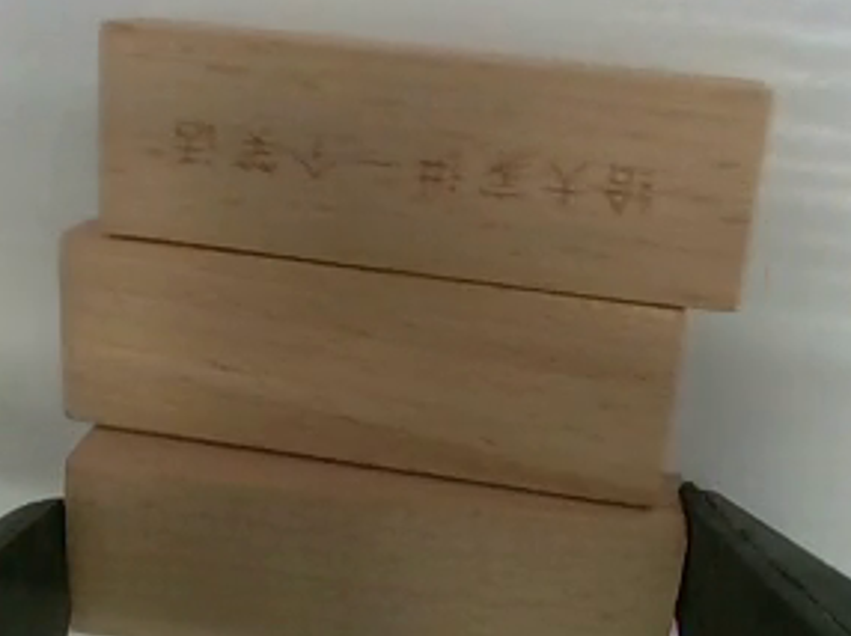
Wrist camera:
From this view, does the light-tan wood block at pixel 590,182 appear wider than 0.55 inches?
yes
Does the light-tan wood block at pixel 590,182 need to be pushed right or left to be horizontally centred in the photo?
left
